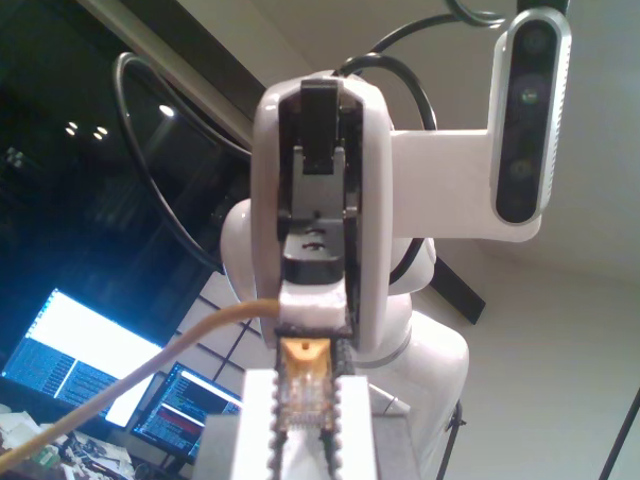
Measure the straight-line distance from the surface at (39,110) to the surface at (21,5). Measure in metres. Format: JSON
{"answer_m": 0.48}

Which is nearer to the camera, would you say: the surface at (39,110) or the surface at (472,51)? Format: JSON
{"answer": "surface at (472,51)"}

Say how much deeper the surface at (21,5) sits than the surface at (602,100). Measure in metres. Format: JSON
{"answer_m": 0.82}

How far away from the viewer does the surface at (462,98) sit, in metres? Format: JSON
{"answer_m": 2.59}

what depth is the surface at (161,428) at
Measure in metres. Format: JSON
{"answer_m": 2.74}

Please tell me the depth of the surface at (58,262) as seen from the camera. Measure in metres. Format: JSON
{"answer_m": 3.13}

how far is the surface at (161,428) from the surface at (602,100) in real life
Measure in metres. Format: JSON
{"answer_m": 2.12}

